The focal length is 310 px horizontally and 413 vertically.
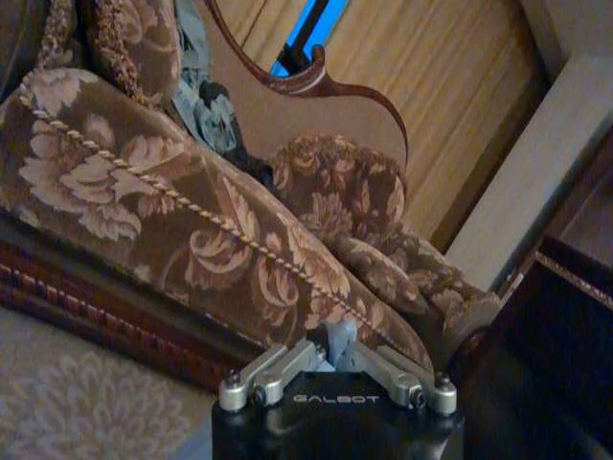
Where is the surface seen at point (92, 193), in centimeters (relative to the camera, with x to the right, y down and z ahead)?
(-39.1, -5.3, 55.4)

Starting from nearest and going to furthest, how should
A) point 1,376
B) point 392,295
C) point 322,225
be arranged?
point 1,376, point 392,295, point 322,225

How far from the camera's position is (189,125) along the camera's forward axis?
3.327 feet

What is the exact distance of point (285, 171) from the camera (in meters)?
1.340

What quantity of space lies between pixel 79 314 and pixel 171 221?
0.283m

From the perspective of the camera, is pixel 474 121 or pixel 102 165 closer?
pixel 102 165

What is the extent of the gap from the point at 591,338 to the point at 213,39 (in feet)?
4.737

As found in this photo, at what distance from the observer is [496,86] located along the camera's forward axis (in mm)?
2763

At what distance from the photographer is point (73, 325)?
0.689 metres

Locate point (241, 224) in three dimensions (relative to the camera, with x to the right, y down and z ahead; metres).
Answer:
(-0.155, -0.014, 0.701)

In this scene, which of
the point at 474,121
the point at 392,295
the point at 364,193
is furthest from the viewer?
the point at 474,121

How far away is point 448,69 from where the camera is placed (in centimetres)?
257.1

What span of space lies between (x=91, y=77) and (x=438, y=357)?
1.238 m

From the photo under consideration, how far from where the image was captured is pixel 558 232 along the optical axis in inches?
87.31

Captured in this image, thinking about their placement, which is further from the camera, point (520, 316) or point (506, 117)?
point (506, 117)

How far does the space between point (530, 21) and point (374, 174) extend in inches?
83.83

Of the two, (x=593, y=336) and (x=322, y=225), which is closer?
(x=593, y=336)

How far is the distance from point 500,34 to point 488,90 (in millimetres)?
336

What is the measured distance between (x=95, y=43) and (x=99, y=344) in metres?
0.534

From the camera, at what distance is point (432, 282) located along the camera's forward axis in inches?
54.98

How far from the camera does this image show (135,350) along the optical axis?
2.469 feet

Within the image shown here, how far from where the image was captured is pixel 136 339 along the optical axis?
74.2 centimetres

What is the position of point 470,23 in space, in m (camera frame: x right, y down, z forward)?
(1.289, -1.261, 2.490)
